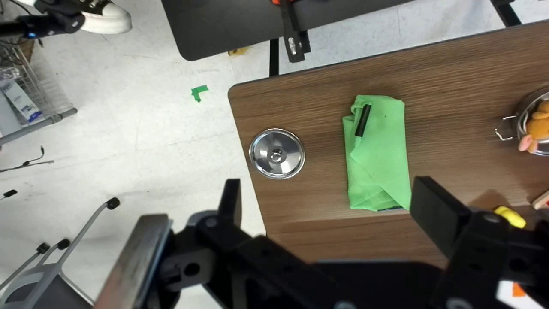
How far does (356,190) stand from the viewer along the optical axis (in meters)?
0.565

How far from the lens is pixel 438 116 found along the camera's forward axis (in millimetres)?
494

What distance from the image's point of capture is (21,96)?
1375 mm

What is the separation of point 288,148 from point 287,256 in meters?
0.473

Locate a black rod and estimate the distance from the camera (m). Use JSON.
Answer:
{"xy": [362, 120], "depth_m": 0.493}

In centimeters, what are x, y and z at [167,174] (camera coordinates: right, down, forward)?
(-54.0, 9.5, 159.4)

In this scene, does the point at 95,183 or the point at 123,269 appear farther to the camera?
the point at 95,183

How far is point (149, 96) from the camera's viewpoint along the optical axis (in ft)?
4.662

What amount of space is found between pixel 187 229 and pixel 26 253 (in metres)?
2.604

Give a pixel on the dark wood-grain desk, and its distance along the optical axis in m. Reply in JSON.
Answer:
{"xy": [317, 102], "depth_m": 0.522}

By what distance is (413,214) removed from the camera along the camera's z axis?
159 mm

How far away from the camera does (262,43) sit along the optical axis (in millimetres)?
1233

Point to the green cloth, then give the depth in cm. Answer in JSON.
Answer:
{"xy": [382, 158], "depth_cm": 52.1}

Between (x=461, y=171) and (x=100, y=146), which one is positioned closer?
(x=461, y=171)

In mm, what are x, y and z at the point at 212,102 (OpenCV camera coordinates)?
(-273, -233, 1378)

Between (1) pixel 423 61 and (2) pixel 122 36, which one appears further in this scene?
(2) pixel 122 36

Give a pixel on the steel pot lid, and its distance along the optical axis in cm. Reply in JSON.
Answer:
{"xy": [276, 153], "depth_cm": 56.8}

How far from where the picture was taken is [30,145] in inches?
65.71

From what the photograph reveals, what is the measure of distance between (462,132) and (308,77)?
25.7cm

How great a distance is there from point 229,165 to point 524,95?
119.8 cm

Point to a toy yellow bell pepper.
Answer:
(510, 216)

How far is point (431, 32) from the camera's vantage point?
1.083 m
